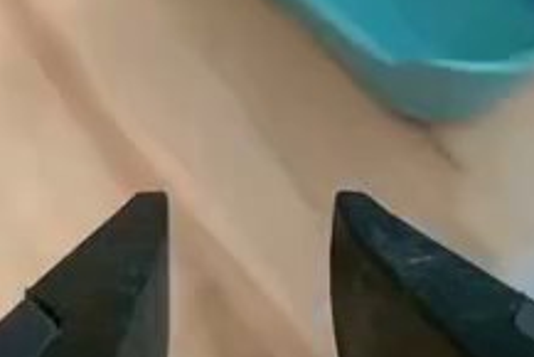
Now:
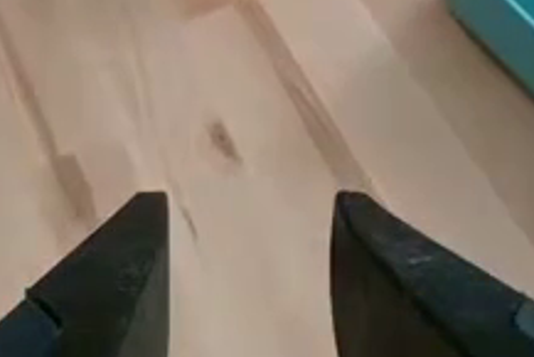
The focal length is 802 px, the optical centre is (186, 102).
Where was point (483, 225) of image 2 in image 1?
[211, 123]
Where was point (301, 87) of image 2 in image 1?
[30, 10]
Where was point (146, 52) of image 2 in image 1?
out of view
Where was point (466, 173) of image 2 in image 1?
[194, 73]
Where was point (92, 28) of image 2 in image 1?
out of view
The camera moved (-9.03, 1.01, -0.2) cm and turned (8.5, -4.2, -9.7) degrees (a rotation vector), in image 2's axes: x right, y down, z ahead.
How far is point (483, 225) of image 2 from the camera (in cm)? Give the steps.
Same point in image 1: (211, 123)
Lens distortion: small
With the camera's turn undone = (211, 123) rotated by (-8.5, 4.2, 9.7) degrees = (257, 252)
Disparity in x = 257 - 483 = -226 px
Pixels from centre = 257 - 186 = 71 px
Depth = (focal length * move right - pixels from centre * move ahead) / disparity = (802 * (-9.03) - 71 * (-0.2)) / (-226) = (-7242.06 - (-14.2)) / (-226) = -7227.86 / (-226) = 32.0 cm
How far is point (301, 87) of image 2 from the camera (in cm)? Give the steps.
Same point in image 1: (30, 10)
Lens distortion: small
With the camera's turn undone = (30, 10) rotated by (-8.5, 4.2, 9.7) degrees = (98, 110)
Disparity in x = 98 - 301 = -203 px
Pixels from centre = 98 - 186 = -88 px
Depth = (focal length * move right - pixels from centre * move ahead) / disparity = (802 * (-9.03) - (-88) * (-0.2)) / (-203) = (-7242.06 - 17.6) / (-203) = -7259.66 / (-203) = 35.8 cm
